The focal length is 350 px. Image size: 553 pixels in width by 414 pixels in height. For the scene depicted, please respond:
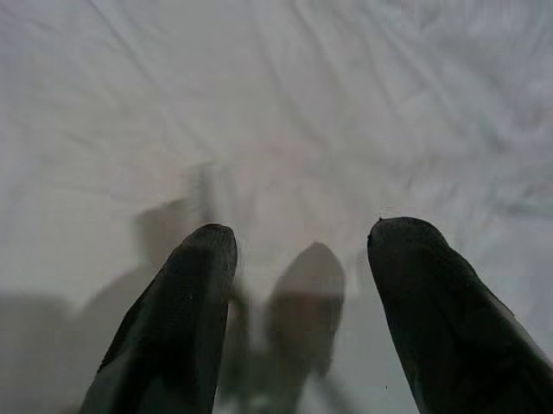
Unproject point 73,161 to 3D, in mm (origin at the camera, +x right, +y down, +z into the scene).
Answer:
(-73, -16, 121)

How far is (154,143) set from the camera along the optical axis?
0.135m

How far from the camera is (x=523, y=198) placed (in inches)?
7.30

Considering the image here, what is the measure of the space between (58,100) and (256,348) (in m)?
0.115

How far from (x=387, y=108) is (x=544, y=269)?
113 millimetres

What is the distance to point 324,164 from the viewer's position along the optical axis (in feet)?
0.520

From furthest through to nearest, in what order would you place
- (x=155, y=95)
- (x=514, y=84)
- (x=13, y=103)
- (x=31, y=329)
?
(x=514, y=84)
(x=155, y=95)
(x=13, y=103)
(x=31, y=329)

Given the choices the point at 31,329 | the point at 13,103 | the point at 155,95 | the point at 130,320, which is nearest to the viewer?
the point at 130,320

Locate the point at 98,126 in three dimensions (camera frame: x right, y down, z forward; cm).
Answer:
(-6.9, -3.1, 13.0)

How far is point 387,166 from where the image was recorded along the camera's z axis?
172 mm

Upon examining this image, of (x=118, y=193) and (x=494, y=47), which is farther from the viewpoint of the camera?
(x=494, y=47)

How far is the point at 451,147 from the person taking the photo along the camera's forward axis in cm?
20.6

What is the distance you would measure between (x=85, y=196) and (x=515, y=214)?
0.192 metres

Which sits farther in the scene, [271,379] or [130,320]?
[271,379]

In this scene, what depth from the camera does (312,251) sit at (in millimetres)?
129

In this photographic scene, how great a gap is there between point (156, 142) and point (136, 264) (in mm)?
49

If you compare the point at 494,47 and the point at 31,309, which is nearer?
the point at 31,309

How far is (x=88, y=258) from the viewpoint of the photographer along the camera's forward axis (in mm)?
111

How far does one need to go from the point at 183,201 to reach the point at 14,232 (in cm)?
5.3

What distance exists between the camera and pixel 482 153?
0.213 metres

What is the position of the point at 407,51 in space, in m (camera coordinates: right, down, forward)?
(0.083, -0.102, 0.223)

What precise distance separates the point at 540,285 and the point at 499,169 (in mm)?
81

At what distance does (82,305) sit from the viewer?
0.106 m
